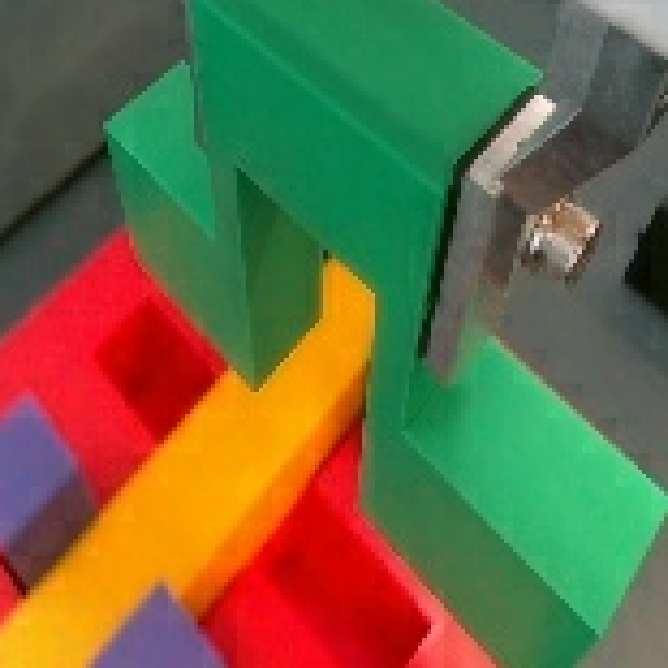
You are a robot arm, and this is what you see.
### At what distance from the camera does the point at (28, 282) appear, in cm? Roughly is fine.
37cm

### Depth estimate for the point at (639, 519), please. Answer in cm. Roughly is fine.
15cm

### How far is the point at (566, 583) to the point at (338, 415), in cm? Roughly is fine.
14cm

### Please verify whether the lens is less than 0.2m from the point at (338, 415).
nope

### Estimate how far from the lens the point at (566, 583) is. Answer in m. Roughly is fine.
0.14m

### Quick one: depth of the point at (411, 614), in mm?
261mm

